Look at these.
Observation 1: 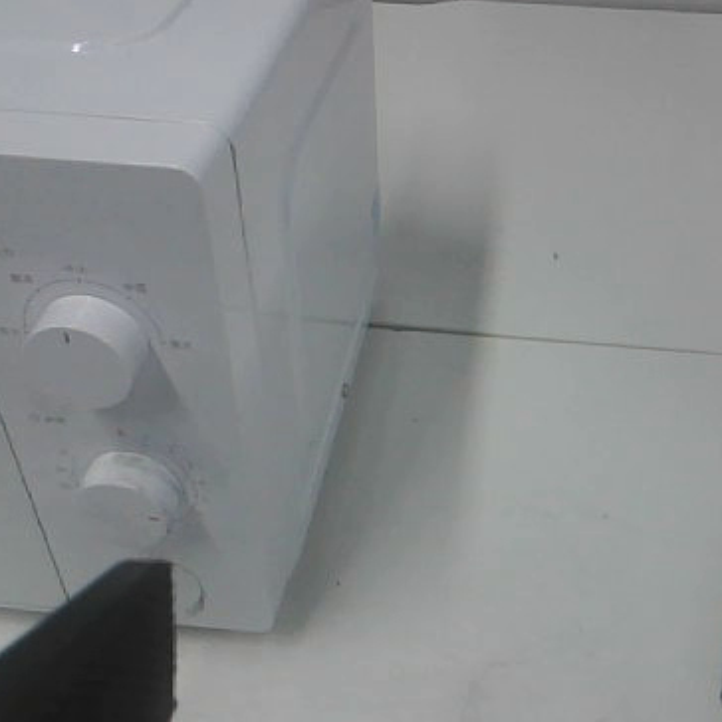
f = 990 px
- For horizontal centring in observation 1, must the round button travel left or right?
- Right.
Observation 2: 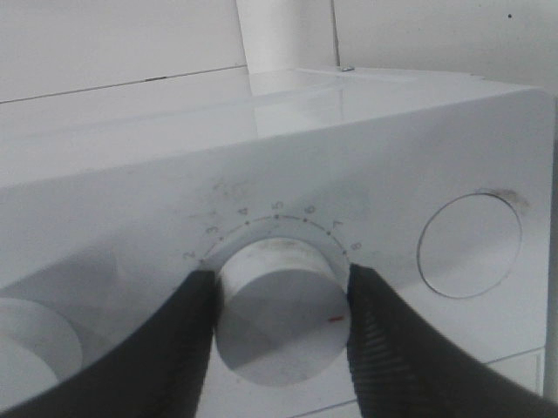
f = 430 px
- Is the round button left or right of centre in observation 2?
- Right.
